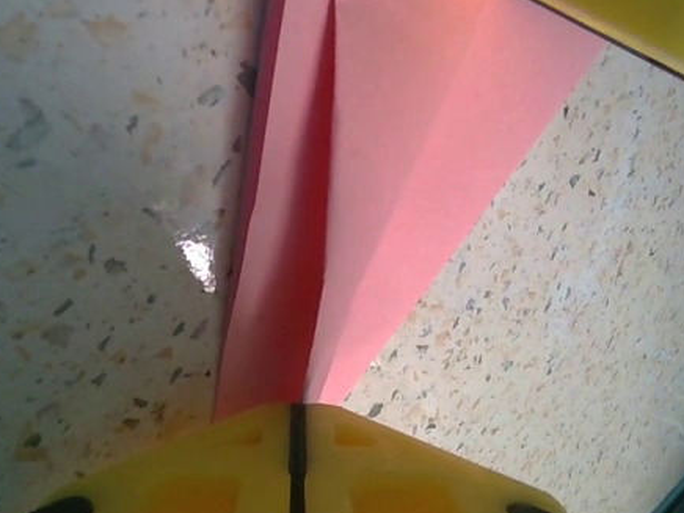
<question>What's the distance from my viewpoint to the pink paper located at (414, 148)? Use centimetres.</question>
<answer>9.9 centimetres</answer>
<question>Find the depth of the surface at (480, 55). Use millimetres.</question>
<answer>102 millimetres</answer>
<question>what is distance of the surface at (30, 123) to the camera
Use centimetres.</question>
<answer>5.8 centimetres</answer>
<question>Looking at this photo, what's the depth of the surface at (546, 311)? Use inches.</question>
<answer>6.5 inches</answer>
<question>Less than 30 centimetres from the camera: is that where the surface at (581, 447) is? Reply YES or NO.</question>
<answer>YES</answer>
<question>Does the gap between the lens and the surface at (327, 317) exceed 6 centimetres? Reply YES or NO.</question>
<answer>YES</answer>
